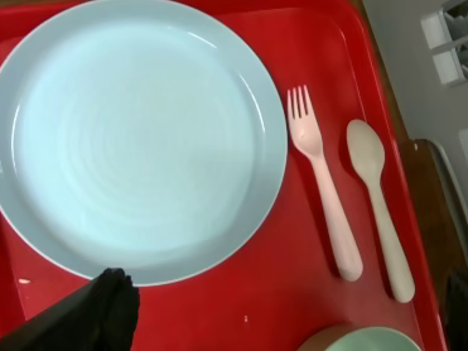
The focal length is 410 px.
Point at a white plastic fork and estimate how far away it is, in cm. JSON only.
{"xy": [304, 129], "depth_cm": 32.0}
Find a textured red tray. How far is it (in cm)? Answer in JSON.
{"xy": [228, 320], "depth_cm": 28.7}
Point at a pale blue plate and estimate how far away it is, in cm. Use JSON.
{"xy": [133, 124], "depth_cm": 27.3}
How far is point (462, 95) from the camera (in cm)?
31.2
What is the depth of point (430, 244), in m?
0.367
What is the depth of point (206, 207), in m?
0.286
